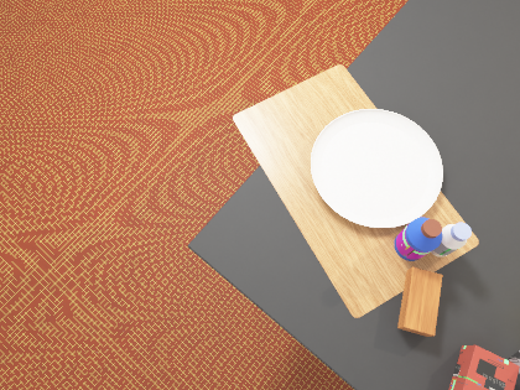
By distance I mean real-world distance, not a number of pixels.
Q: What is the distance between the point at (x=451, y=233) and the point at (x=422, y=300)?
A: about 0.127 m
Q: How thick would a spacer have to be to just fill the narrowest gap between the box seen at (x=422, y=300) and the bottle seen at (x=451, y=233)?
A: about 0.042 m
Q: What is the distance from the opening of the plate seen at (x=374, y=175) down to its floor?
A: about 0.016 m
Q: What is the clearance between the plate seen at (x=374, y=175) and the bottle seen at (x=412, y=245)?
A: about 0.008 m
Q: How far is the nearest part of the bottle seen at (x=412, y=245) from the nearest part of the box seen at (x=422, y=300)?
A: about 0.019 m
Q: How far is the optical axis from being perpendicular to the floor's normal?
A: about 69 degrees
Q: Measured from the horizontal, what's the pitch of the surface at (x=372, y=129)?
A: about 0 degrees
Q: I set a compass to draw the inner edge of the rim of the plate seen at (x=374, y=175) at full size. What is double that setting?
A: about 0.263 m
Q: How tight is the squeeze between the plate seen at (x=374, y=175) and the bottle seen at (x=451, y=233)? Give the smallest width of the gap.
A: about 0.042 m
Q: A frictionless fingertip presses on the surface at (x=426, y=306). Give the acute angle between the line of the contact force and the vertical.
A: about 0 degrees
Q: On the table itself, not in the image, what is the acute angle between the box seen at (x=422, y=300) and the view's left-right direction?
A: about 74 degrees
